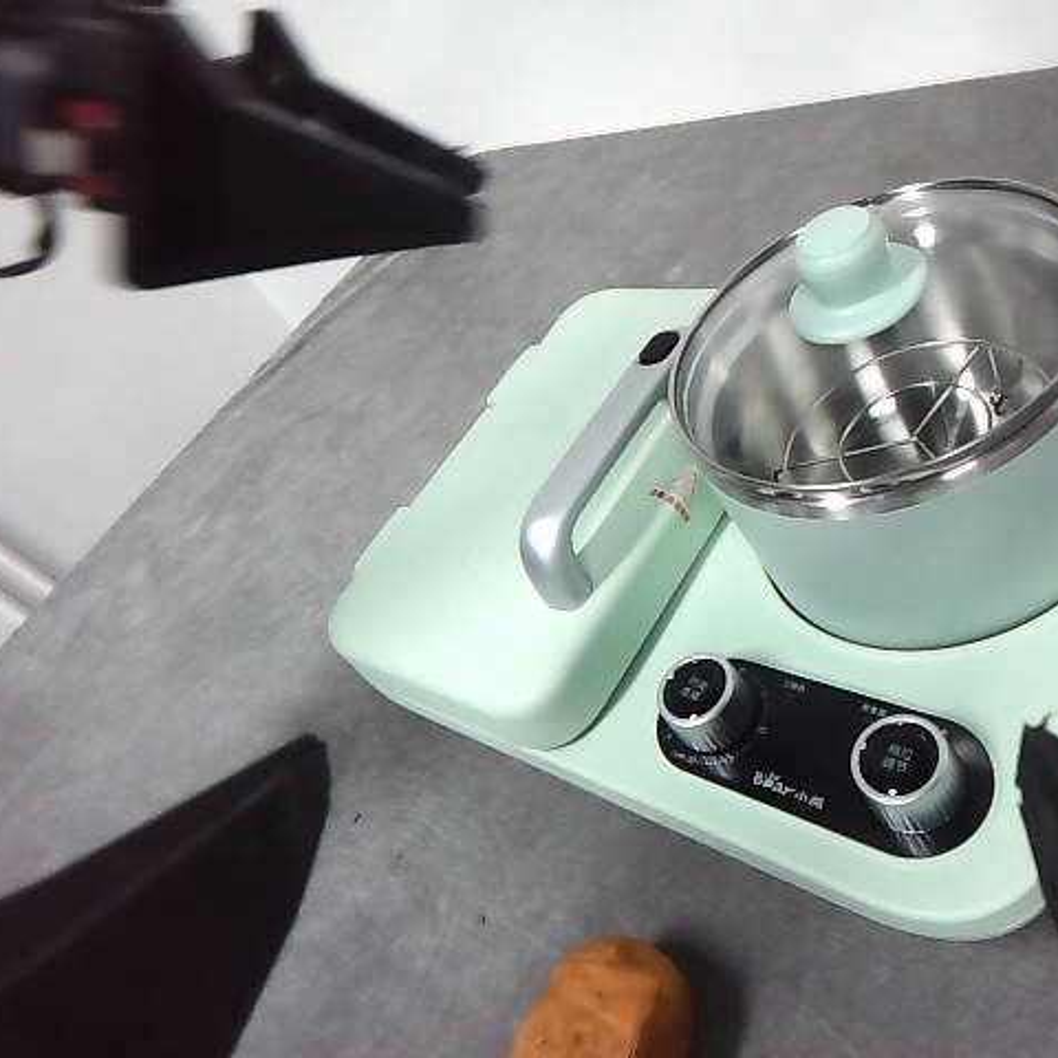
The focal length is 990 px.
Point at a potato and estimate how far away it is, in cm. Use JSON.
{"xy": [605, 1003], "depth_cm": 34.3}
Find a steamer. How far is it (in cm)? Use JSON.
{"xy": [942, 472], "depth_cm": 30.1}
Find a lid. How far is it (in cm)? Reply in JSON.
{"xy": [887, 331], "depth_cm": 35.2}
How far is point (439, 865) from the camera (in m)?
0.47
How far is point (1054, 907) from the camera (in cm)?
11.2
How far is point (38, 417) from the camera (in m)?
1.40
